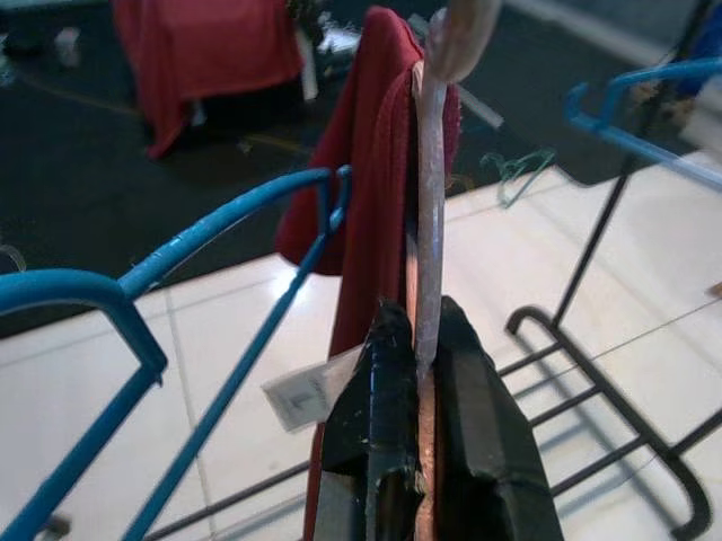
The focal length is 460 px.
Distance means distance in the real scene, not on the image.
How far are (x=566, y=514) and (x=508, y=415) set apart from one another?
0.821 metres

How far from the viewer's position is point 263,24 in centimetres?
124.2

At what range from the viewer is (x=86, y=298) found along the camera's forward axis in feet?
0.313

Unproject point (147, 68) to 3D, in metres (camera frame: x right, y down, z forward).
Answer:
(-0.607, -0.559, 1.269)

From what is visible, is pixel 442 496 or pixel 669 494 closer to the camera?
pixel 442 496

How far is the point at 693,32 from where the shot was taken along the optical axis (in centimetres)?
52.8

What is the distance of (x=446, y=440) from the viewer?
0.065 metres

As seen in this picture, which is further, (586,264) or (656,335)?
(656,335)

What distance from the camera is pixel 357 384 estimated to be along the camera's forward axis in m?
0.071

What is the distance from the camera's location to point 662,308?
1011 mm

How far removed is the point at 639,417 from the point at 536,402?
0.176 m

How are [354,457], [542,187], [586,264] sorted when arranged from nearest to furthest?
1. [354,457]
2. [586,264]
3. [542,187]

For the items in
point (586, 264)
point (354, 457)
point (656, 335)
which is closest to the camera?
point (354, 457)

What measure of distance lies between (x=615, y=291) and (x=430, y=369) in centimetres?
112.2

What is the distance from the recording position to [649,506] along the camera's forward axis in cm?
73.9

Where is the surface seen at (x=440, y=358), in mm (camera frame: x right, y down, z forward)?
(12, 15, 76)

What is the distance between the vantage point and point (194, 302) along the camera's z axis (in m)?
1.030

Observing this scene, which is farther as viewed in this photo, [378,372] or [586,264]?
[586,264]

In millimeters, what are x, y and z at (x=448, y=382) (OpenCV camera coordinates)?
(13, 18, 71)

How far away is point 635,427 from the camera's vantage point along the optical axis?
0.726 metres

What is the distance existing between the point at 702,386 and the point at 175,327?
1.076 metres

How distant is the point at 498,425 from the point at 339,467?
23 mm
